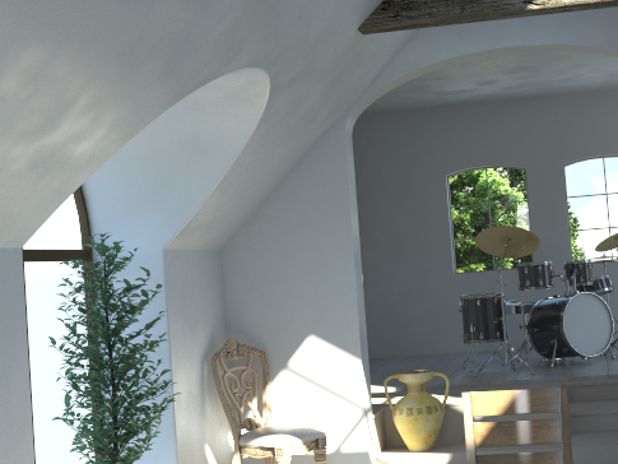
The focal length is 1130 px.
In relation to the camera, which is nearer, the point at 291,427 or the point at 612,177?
the point at 291,427

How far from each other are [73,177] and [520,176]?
8.59 m

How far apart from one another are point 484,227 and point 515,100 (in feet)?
5.11

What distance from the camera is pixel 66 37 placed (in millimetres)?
4450

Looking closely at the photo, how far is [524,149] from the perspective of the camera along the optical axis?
13183 millimetres

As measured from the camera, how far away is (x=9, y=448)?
5434 millimetres

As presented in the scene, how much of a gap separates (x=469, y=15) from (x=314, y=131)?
1663 millimetres

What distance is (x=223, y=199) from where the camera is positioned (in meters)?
7.70

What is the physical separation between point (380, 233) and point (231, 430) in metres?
5.45

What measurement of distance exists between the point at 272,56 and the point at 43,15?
7.45 feet

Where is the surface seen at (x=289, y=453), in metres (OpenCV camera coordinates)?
(-0.13, 1.51, 7.78)

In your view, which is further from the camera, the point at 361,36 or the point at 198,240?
the point at 198,240

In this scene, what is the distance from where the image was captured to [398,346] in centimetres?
1351

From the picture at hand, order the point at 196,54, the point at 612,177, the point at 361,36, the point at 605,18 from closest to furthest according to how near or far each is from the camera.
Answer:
the point at 196,54, the point at 361,36, the point at 605,18, the point at 612,177

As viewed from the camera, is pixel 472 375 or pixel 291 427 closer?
pixel 291 427

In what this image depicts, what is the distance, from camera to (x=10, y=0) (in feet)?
13.0

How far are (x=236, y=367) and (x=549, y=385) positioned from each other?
2.87m

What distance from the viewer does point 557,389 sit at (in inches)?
191

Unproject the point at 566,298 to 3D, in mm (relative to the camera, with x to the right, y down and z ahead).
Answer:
(2489, 648, 10792)

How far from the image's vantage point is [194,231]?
7735 mm

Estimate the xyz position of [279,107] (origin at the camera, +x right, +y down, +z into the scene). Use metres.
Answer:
(-0.18, -0.78, 7.13)

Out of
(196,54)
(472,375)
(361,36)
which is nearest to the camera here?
(196,54)

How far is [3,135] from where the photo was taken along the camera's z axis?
15.3 ft
